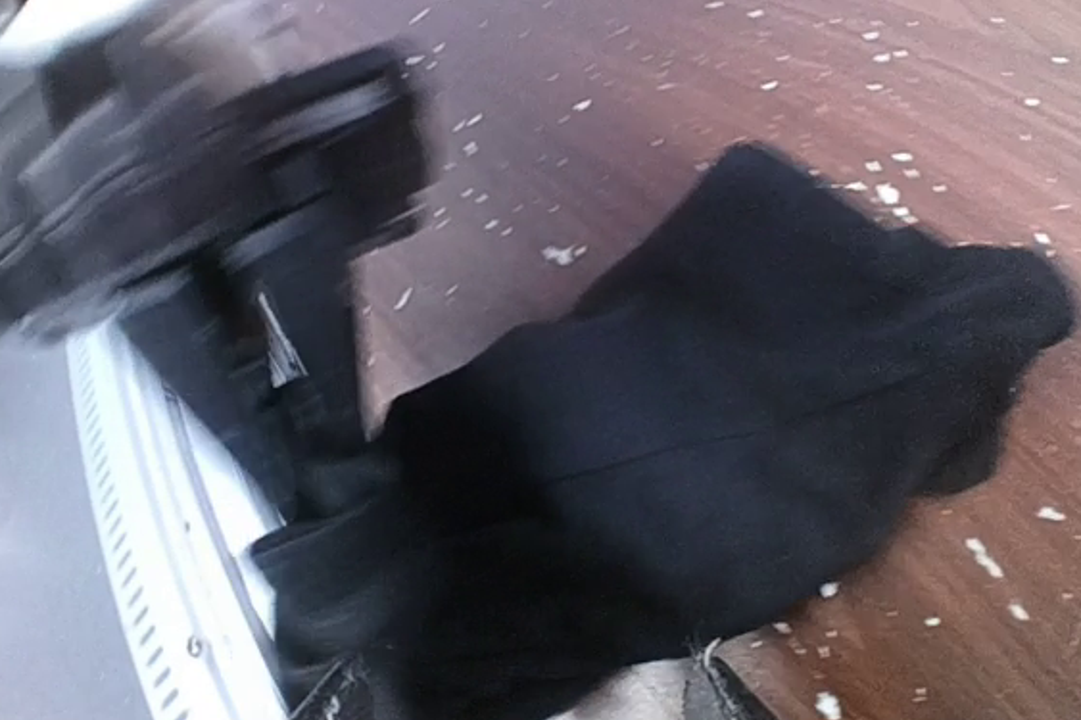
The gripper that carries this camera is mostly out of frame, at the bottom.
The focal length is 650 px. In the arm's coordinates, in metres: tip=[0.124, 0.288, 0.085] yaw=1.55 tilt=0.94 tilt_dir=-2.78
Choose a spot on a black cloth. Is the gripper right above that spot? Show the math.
Black cloth: at (630, 484)
Going straight down, the gripper lands at: (652, 667)
Gap right in the picture ≈ 0.002 m
Gap up in the picture ≈ 0.045 m
Picture right, in the arm's axes = (cos(yaw), sin(yaw)) = (cos(1.55), sin(1.55)) = (0.021, 1.000)
Picture up, in the arm's axes = (-sin(yaw), cos(yaw)) = (-1.000, 0.021)
Move = gap right × picture right + gap up × picture up = 0.002 × (0.021, 1.000) + 0.045 × (-1.000, 0.021) = (-0.045, 0.003) m
Goal = tip + move = (0.124, 0.288) + (-0.045, 0.003) = (0.079, 0.291) m
Length of the move = √((-0.045)² + 0.003²) = 0.045 m
Lined up (within 0.02 m)? 0.045 ≥ 0.02, so no
